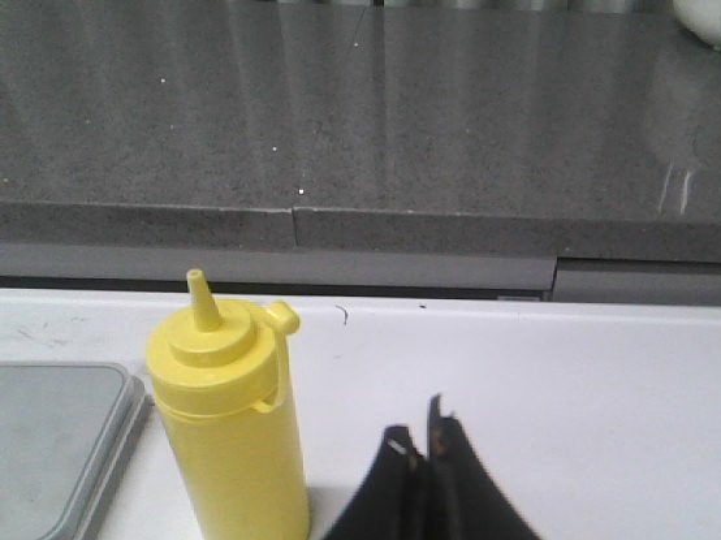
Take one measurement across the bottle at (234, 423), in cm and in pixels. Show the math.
Physical size ≈ 6.0 cm
Opposite edges: (164, 427), (295, 420)
Apparent size = √((295 − 164)² + (427 − 420)²) = 131 px
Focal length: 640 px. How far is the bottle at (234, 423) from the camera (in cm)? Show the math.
Distance = focal length × physical size ÷ apparent size = 640 × 6.0 ÷ 131 = 29.3 cm
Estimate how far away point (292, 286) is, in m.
0.582
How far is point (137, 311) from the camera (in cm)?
55.7
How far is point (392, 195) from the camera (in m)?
0.536
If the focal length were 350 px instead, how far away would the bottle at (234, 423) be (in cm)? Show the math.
Distance = focal length × physical size ÷ apparent size = 350 × 6.0 ÷ 131 = 16.0 cm
